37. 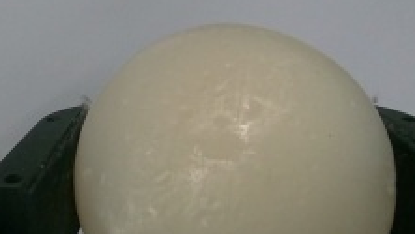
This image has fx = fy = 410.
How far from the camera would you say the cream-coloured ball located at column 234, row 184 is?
Approximately 65 millimeters.

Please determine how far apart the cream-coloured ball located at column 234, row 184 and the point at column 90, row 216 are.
Approximately 25 millimeters.

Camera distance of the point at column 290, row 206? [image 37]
Approximately 65 millimeters.

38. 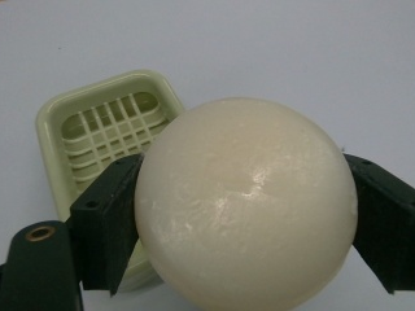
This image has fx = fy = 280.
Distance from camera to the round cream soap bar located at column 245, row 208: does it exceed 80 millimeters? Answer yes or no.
No.

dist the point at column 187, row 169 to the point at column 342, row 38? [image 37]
Approximately 140 millimeters.

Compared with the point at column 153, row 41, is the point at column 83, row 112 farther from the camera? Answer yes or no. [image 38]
No.

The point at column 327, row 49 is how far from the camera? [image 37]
Approximately 180 millimeters.

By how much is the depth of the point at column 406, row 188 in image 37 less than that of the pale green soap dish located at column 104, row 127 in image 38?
103 millimeters.

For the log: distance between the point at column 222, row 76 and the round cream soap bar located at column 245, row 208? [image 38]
Approximately 185 millimeters.

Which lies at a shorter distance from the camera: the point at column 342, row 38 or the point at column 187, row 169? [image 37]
The point at column 187, row 169.

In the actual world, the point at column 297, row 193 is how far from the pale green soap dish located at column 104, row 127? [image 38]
Approximately 151 millimeters.

